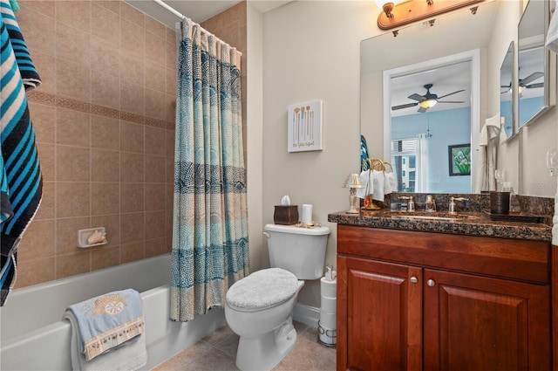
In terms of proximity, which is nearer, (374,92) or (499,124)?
(499,124)

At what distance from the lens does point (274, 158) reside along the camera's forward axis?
229 cm

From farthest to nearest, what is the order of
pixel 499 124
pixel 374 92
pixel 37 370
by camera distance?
pixel 374 92
pixel 499 124
pixel 37 370

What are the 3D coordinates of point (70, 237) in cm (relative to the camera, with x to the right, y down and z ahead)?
(-146, 36, 189)

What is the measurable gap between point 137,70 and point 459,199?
2588mm

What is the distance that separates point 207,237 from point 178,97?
3.01ft

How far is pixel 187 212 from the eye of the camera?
1670 mm

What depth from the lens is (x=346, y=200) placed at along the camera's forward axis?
1965 millimetres

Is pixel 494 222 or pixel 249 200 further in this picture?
pixel 249 200

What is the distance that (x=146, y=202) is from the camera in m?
2.36

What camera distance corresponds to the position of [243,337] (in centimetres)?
155

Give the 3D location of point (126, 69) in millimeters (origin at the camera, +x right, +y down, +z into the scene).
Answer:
(-1249, -952, 2219)

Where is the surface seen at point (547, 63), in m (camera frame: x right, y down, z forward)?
(1.08, -0.49, 1.09)

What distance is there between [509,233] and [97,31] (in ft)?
9.13

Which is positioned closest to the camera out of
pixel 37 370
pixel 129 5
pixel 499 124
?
pixel 37 370

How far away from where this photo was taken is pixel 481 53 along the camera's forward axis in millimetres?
1540

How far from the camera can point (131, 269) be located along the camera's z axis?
2.12 m

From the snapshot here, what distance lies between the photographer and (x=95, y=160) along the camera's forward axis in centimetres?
203

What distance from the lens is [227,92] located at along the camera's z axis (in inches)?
79.2

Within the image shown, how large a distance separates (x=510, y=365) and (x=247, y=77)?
7.48 feet

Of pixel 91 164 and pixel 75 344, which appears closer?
pixel 75 344

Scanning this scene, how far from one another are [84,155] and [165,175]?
26.3 inches

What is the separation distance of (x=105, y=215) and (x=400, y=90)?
2311mm
